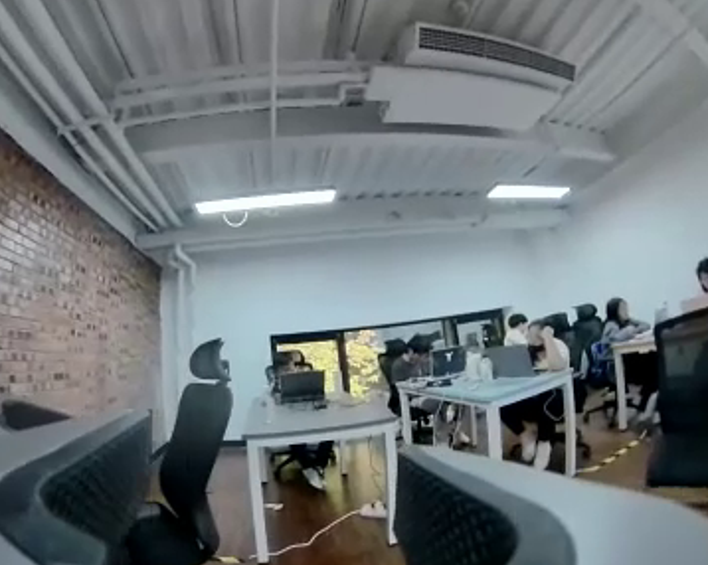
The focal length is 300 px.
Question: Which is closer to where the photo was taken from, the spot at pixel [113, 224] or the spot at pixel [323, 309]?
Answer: Pretty sure it's the spot at pixel [113, 224].

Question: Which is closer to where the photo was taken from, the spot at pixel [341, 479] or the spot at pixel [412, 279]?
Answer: Pretty sure it's the spot at pixel [341, 479].

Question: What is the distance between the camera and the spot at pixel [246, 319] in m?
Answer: Approximately 3.29 m.

